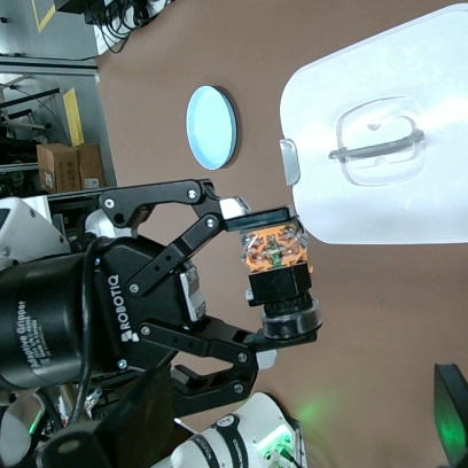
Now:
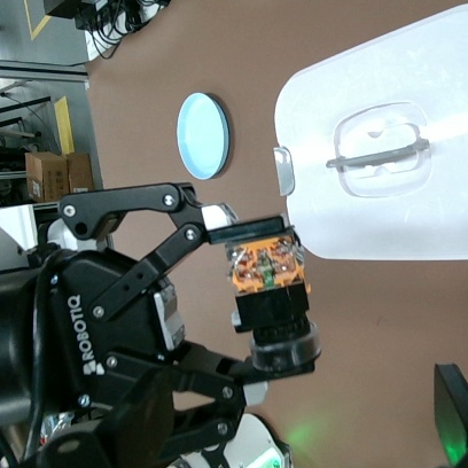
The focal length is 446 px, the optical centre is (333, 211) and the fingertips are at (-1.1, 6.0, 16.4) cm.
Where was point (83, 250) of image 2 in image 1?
[120, 237]
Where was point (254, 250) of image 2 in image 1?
[264, 236]
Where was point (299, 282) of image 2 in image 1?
[303, 263]
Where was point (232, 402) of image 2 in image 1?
[246, 366]
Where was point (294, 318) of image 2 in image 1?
[298, 294]
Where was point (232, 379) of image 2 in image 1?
[246, 346]
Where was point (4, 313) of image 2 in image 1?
[58, 288]
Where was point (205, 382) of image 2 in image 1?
[224, 349]
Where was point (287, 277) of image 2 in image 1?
[292, 259]
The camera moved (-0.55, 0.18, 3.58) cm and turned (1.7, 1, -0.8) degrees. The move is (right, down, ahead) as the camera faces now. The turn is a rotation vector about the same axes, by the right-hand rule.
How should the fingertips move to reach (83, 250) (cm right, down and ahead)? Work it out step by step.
Match in image 1: (120, 237)
Lens distortion: small
With the camera's turn undone = (120, 237) rotated by (-1.7, -1, 0.8) degrees = (109, 248)
Parallax in x = 109 - 83 = 26 px
Pixels from centre = 109 - 333 = -224 px
Depth = (focal length * move right - pixels from centre * move ahead) / parallax = (446 * (-0.55) - (-224) * 3.58) / 26 = (-245.3 - (-801.92)) / 26 = 556.62 / 26 = 21.4 cm
Right of the camera = (x - centre x) * depth / focal length = (83 - 333) * 21.4 / 446 = -12.0 cm
Down from the camera = (y - centre y) * depth / focal length = (250 - 211) * 21.4 / 446 = 1.9 cm
From the fingertips = (right, down, depth) - fingertips = (-12.0, 1.9, 21.4) - (-1.1, 6.0, 16.4) = (-10.9, -4.1, 5.0) cm
Would the fingertips close on that exact spot? no
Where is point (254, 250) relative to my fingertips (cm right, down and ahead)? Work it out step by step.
Match in image 1: (264, 236)
Lens distortion: small
With the camera's turn undone = (264, 236) rotated by (-1.7, -1, 0.8) degrees = (255, 248)
Parallax in y = 248 - 250 = -2 px, too small to triangulate
Estimated depth ≈ 19.8 cm
Right of the camera = (x - centre x) * depth / focal length = (254 - 333) * 19.8 / 446 = -3.5 cm
Down from the camera = (y - centre y) * depth / focal length = (250 - 211) * 19.8 / 446 = 1.7 cm
From the fingertips = (right, down, depth) - fingertips = (-3.5, 1.7, 19.8) - (-1.1, 6.0, 16.4) = (-2.4, -4.3, 3.4) cm
Would the fingertips close on that exact spot? no
